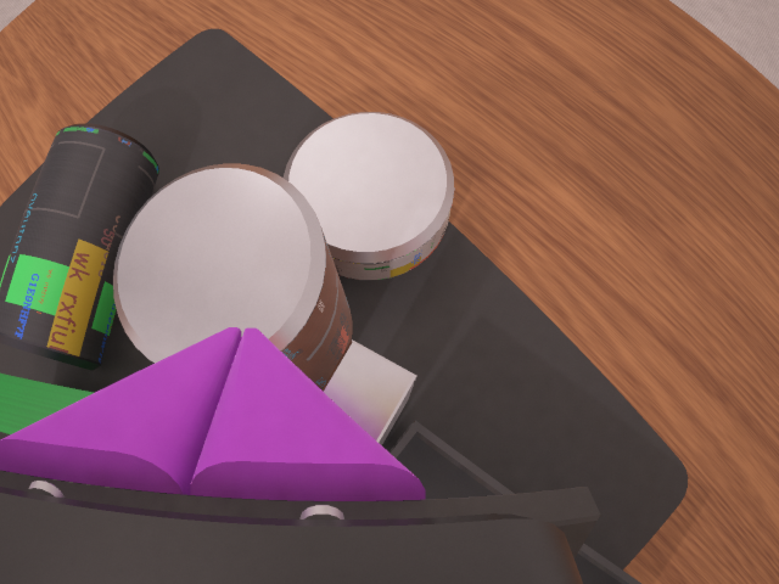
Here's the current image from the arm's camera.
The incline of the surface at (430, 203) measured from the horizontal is 0 degrees.
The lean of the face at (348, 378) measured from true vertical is 90 degrees.
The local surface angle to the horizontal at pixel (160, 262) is 0 degrees.
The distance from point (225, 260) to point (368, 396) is 0.06 m.
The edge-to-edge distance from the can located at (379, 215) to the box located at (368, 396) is 0.05 m.
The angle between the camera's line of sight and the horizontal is 74 degrees.
